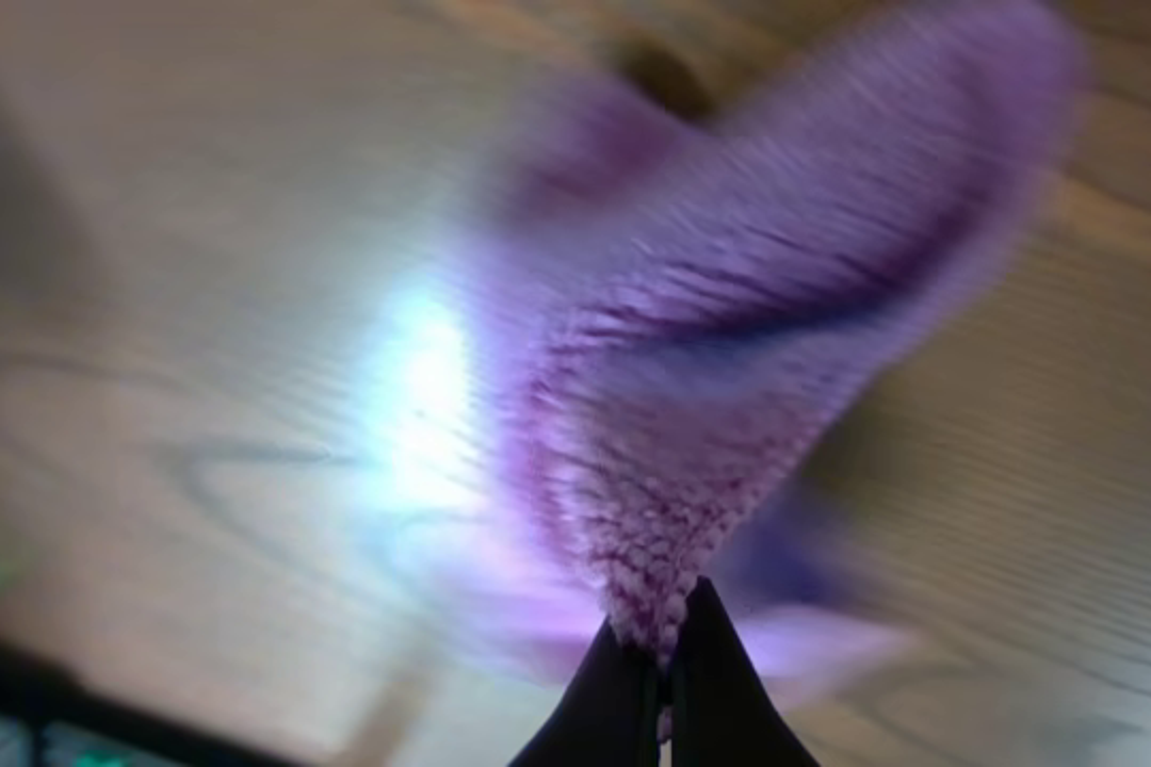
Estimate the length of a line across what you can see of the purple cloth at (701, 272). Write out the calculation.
Real span: about 16.2 cm
Edge pixels: (527, 122), (850, 401)
Span in pixels = sqrt((850 - 527)^2 + (401 - 122)^2) = 427 px
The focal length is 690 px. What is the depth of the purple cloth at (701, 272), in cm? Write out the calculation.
Depth = focal length * real span / span in pixels = 690 * 16.2 / 427 = 26.2 cm
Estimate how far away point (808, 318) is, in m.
0.264
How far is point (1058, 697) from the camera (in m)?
0.304
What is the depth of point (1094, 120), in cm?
23.0
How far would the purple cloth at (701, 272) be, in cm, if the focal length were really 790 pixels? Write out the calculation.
Depth = focal length * real span / span in pixels = 790 * 16.2 / 427 = 30.0 cm
